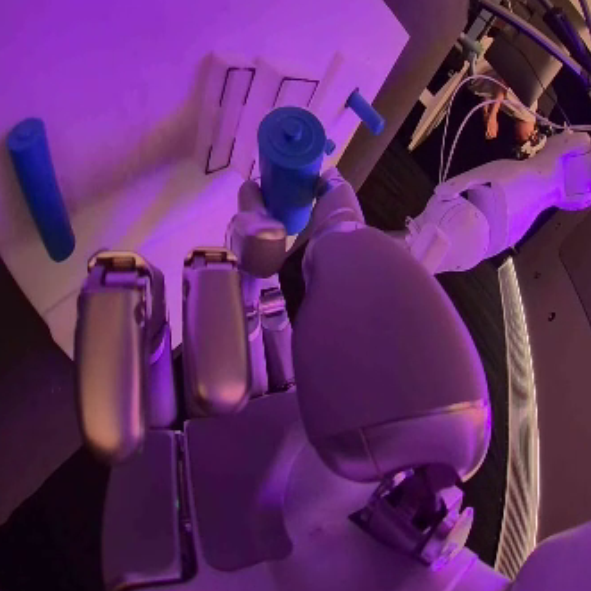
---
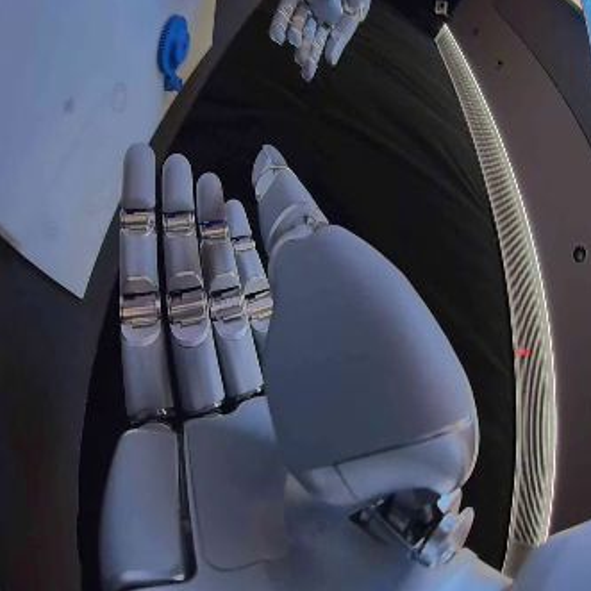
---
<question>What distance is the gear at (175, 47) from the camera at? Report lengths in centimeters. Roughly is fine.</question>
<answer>24 centimetres</answer>
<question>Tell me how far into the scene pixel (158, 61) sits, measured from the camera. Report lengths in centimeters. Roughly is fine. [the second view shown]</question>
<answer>23 centimetres</answer>
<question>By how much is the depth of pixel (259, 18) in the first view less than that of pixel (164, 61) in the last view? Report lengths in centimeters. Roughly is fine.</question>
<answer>15 centimetres</answer>
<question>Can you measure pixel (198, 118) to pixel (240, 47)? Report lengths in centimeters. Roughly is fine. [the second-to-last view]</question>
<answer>4 centimetres</answer>
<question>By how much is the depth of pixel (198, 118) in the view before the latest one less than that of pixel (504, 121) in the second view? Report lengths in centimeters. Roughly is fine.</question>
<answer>119 centimetres</answer>
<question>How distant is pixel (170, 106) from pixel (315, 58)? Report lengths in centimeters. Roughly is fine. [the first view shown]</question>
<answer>11 centimetres</answer>
